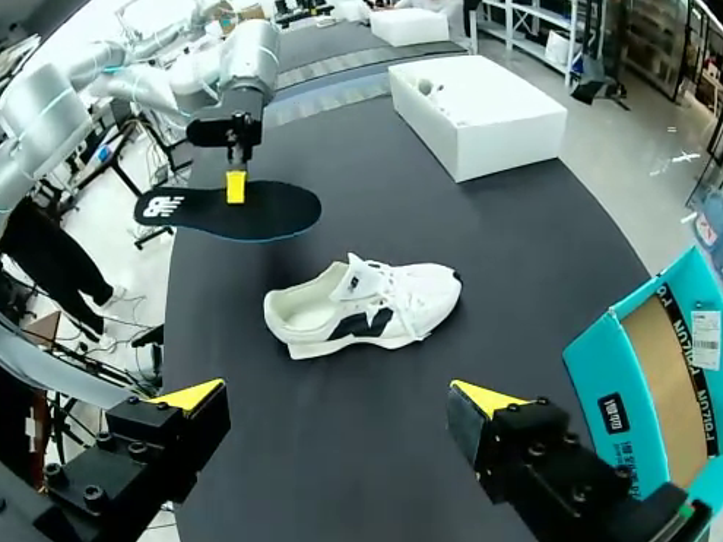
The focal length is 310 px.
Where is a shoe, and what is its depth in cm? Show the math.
Location: (377, 303)
Edge pixels: (264, 313), (459, 291)
Span in the image = sqrt((459 - 264)^2 + (313 - 291)^2) = 196 px
Actual span: about 27.6 cm
Depth = focal length * actual span / span in the image = 310 * 27.6 / 196 = 43.7 cm
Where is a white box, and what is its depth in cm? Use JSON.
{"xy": [484, 120], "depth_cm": 48.7}
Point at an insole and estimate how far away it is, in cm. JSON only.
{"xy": [279, 211], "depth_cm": 38.6}
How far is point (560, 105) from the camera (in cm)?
47.3
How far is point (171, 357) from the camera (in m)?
0.53
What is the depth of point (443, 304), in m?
0.42
